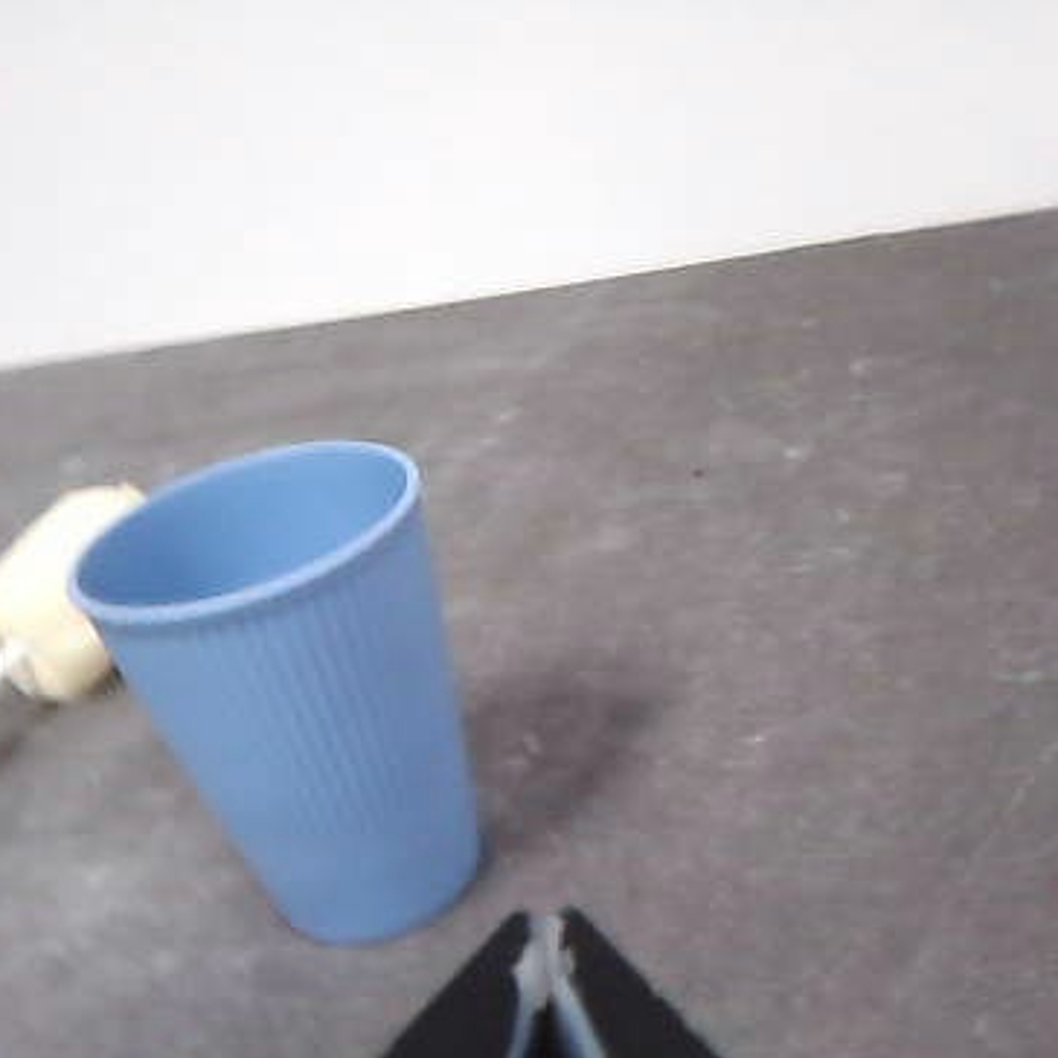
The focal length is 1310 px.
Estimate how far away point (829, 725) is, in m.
0.359
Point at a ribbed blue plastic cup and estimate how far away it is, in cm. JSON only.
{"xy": [263, 600], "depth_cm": 26.6}
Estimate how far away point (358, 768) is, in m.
0.298
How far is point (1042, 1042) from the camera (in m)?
0.258
